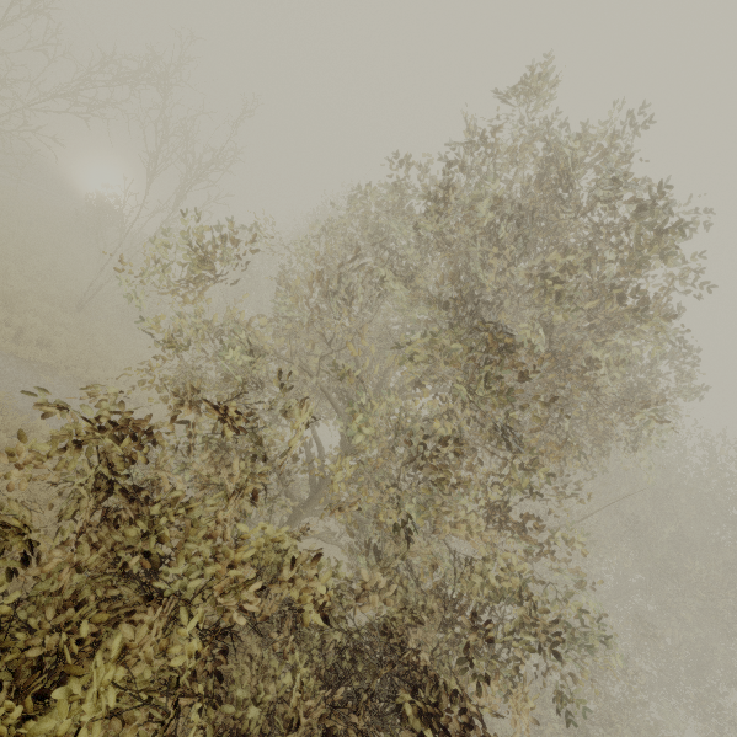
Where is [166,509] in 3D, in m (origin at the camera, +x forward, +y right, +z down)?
(3.81, -1.96, 1.37)

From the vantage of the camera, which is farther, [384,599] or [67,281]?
[67,281]

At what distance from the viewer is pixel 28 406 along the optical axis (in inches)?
415

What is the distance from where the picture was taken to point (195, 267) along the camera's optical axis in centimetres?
635

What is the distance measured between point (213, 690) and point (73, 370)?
12840 mm

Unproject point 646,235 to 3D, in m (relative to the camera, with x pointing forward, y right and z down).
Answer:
(4.91, 3.46, -1.65)

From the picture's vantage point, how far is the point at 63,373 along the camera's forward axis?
12.8 meters

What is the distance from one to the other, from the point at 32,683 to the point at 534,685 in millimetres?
17700

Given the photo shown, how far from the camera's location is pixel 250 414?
353cm

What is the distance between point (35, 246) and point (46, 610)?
819 inches

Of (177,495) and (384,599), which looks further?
(384,599)

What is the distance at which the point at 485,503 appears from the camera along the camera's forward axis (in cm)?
568

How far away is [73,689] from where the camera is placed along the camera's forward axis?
6.31 feet

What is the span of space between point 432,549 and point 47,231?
23804mm

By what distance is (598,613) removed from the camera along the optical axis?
5.54m

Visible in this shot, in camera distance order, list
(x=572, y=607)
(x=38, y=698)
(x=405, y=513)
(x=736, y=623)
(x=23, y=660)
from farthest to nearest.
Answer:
1. (x=736, y=623)
2. (x=572, y=607)
3. (x=405, y=513)
4. (x=23, y=660)
5. (x=38, y=698)

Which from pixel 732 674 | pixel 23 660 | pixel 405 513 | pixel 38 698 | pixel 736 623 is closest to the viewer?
pixel 38 698

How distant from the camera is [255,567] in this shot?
127 inches

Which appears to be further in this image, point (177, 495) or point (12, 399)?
point (12, 399)

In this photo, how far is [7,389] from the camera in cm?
1041

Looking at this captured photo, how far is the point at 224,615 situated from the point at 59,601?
1447 millimetres

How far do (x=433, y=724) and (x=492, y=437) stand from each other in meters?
2.62

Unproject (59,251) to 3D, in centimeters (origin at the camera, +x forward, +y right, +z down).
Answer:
(1958, -1543, -584)
